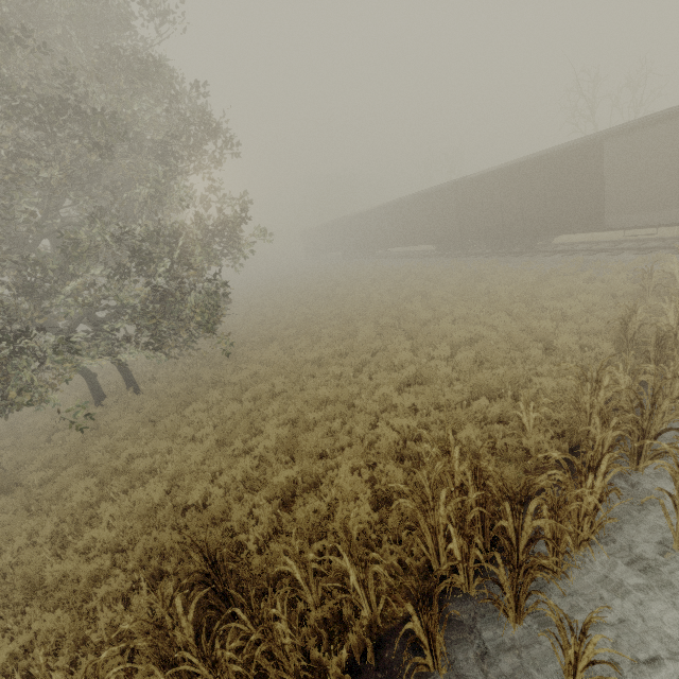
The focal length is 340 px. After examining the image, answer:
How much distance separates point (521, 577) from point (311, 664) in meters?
2.85

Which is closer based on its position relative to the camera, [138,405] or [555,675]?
[555,675]

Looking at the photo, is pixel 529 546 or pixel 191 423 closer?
pixel 529 546

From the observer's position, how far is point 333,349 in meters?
12.5

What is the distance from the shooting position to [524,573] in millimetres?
4371

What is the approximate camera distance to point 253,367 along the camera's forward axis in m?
13.5

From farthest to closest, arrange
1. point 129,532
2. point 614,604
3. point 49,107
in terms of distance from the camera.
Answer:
point 49,107 → point 129,532 → point 614,604

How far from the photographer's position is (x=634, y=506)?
200 inches

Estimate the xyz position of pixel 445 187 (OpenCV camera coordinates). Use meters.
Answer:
(6.80, -9.81, 21.88)

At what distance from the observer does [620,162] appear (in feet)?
51.8

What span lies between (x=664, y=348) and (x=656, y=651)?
541 centimetres

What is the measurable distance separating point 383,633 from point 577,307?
10.7 m

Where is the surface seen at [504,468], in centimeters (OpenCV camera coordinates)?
(277, 217, 570)

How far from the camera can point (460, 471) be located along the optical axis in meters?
4.86

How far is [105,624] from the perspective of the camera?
4.87 m

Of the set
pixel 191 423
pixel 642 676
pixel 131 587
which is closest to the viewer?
pixel 642 676

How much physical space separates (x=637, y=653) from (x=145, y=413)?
1339cm

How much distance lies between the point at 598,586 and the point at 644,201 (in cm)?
1809

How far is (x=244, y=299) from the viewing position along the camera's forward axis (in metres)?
33.6

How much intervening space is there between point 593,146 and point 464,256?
10.1 metres

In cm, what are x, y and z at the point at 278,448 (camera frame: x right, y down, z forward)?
(-139, 247, 773)

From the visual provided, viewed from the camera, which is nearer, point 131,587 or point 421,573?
point 421,573
